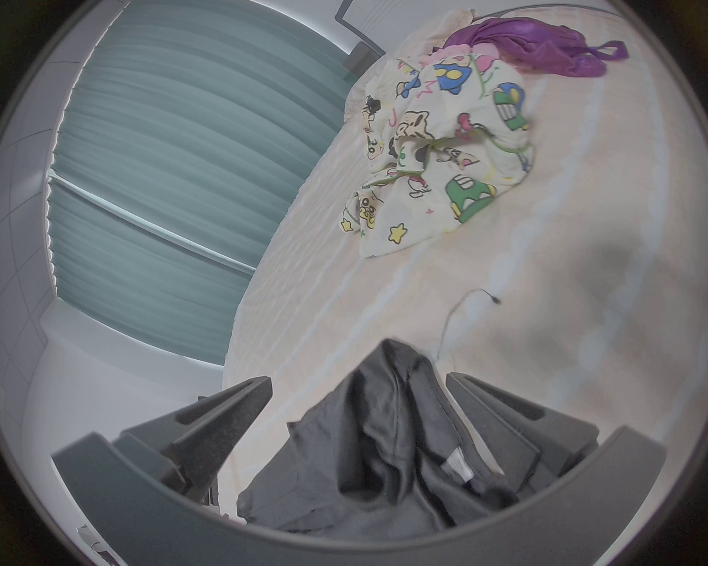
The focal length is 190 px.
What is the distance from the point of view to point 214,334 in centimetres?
176.5

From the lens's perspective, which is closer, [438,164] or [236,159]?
[438,164]

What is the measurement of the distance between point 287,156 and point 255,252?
0.78 m

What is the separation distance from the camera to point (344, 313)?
243mm

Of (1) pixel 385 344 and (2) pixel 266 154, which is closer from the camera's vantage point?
(1) pixel 385 344

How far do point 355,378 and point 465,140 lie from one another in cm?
24.9

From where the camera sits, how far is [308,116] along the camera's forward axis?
1024 mm

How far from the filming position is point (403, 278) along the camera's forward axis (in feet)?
0.61

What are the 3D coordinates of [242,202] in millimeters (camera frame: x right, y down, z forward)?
(-812, -586, 1210)

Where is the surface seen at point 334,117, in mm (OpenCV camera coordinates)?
(-136, -1157, 1078)

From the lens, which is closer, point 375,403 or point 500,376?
point 500,376

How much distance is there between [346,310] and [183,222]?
63.87 inches

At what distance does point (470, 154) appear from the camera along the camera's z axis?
0.441 ft

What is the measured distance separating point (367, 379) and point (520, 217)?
184 mm

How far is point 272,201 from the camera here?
1.28 meters

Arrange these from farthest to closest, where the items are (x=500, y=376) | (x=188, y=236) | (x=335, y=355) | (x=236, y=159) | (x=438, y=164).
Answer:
1. (x=188, y=236)
2. (x=236, y=159)
3. (x=335, y=355)
4. (x=438, y=164)
5. (x=500, y=376)

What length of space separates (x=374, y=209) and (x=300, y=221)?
0.49 m

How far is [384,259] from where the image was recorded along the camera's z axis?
21.8 centimetres

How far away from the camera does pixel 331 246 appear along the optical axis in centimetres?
34.7

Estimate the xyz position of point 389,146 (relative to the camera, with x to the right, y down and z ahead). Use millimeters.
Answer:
(45, -170, 206)

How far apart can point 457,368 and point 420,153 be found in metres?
0.20

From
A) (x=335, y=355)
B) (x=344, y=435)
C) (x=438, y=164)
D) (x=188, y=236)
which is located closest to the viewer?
(x=344, y=435)

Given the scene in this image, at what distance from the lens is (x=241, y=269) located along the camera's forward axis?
1.48 meters
